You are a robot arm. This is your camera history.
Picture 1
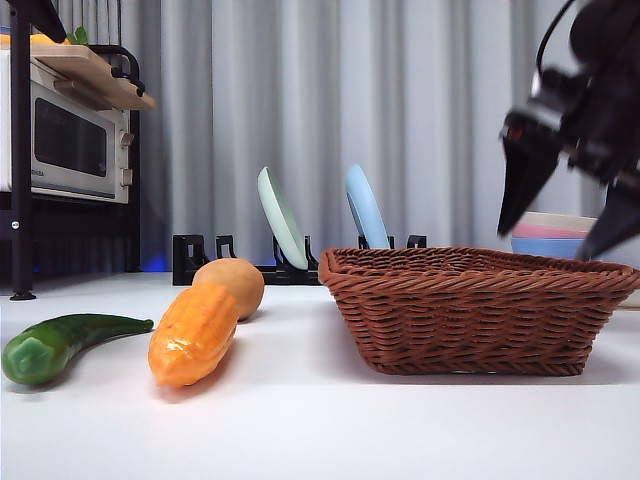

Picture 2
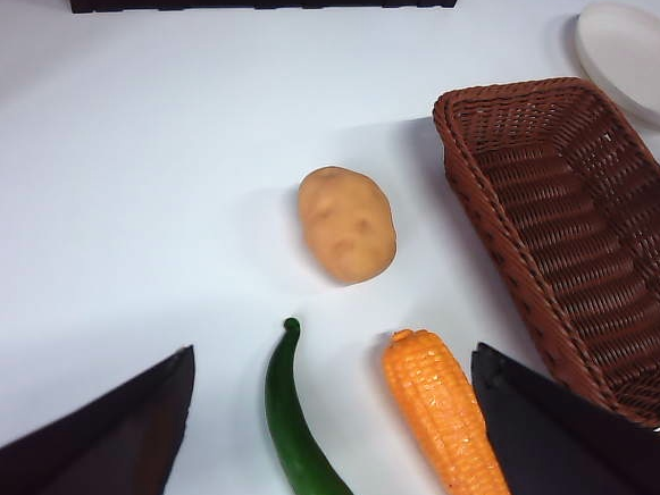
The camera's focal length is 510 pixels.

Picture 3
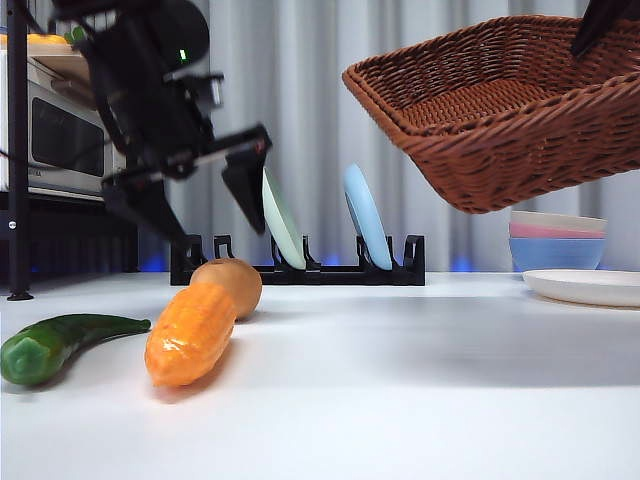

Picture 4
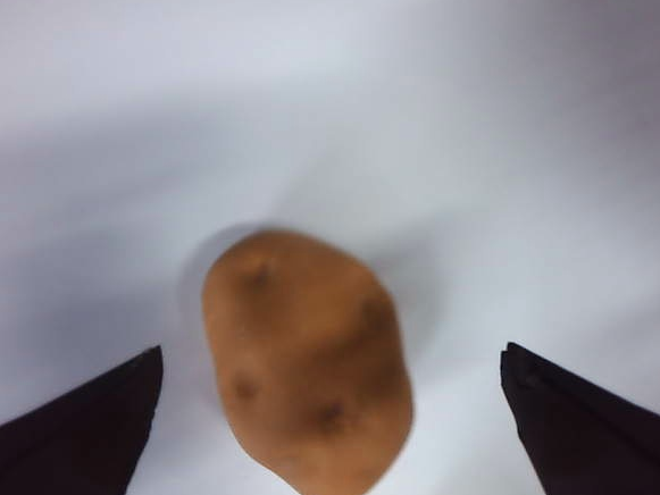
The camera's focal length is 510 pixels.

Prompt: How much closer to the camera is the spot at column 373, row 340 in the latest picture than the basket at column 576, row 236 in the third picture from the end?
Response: 27.7 cm

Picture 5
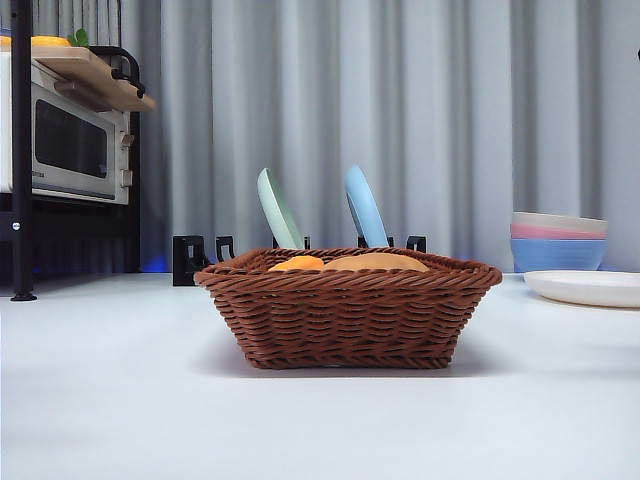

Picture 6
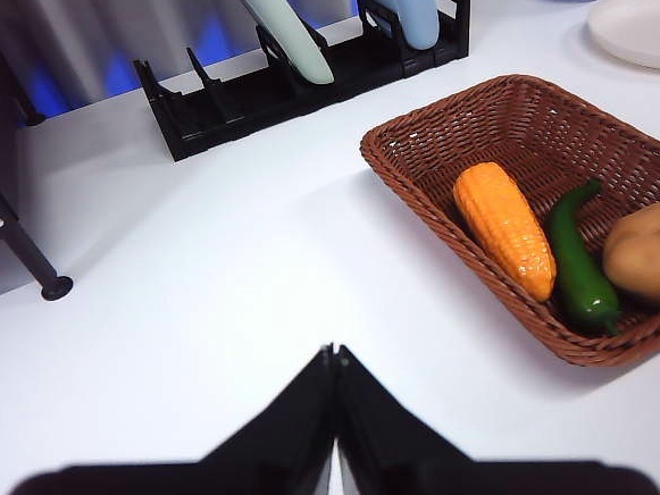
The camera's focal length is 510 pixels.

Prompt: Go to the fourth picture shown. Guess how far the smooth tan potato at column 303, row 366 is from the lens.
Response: 15.7 cm

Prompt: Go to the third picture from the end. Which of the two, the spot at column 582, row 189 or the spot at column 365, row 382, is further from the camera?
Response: The spot at column 582, row 189

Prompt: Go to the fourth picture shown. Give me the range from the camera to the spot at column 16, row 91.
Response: 22.1 cm

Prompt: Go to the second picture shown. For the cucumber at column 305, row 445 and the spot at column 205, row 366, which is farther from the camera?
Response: The spot at column 205, row 366

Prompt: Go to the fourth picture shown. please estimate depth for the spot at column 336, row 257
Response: 18.1 cm

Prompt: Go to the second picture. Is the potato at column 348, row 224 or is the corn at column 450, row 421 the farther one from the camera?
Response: The potato

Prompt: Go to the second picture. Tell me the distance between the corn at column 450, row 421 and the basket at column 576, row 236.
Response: 23.3 cm

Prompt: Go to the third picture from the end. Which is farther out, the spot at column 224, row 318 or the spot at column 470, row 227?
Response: The spot at column 470, row 227

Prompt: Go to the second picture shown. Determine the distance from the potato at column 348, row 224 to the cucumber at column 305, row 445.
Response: 14.2 cm

